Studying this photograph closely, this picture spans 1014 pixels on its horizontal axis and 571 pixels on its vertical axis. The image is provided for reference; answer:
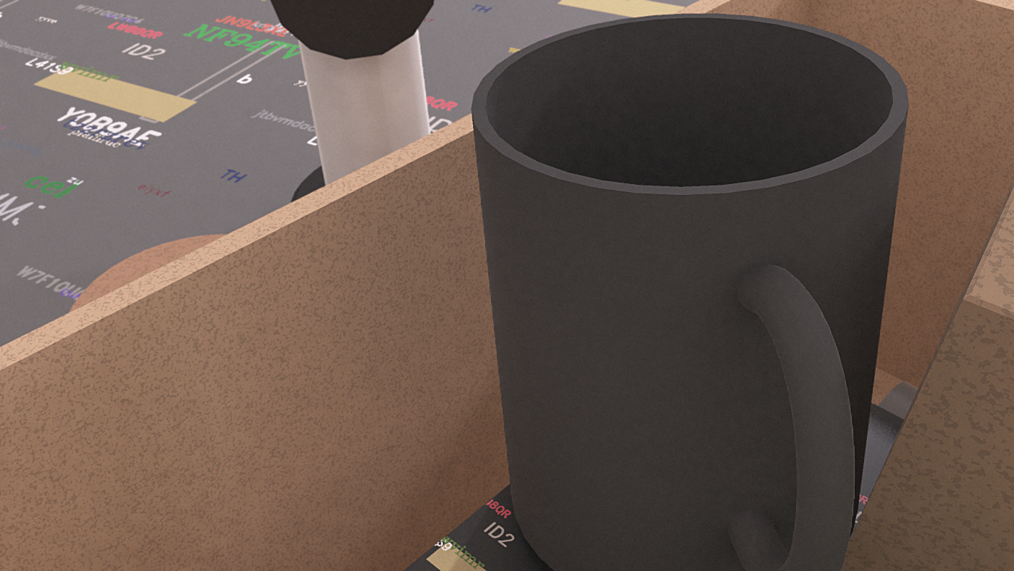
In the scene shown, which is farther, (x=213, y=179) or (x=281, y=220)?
(x=213, y=179)

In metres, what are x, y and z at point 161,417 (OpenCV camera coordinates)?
(-0.088, 0.033, 0.291)

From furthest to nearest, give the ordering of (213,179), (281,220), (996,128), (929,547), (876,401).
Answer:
(213,179), (876,401), (996,128), (281,220), (929,547)

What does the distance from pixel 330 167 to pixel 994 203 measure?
292 millimetres

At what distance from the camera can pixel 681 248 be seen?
212 mm

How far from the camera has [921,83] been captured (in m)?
0.406

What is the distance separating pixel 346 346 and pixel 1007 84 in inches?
9.29

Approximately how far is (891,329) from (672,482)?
0.256 metres

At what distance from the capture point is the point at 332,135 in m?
0.527

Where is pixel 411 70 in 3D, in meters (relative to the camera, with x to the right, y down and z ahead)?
(-0.043, -0.097, 0.518)

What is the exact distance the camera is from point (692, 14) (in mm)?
279

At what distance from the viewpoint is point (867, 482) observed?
0.308 meters

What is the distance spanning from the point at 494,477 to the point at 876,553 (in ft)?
0.590

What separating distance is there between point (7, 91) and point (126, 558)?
56.3cm

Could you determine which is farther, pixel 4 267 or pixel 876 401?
pixel 4 267

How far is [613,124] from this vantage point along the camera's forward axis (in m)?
0.292

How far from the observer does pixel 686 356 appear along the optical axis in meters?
0.226

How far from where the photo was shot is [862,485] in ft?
1.007

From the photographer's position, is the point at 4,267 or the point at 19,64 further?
the point at 19,64

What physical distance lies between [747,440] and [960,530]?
0.148 ft

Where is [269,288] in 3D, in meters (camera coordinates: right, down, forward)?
(-0.062, 0.001, 0.299)

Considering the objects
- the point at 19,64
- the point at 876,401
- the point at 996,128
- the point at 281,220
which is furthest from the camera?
the point at 19,64

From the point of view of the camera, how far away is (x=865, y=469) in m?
0.311
